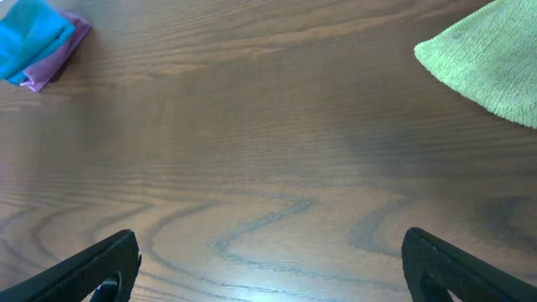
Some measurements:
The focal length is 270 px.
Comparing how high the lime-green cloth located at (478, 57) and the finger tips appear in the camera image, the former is higher.
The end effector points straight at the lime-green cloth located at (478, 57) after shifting 17.4 centimetres to the right and 4.8 centimetres up.
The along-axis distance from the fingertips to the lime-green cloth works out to 16.3 centimetres.
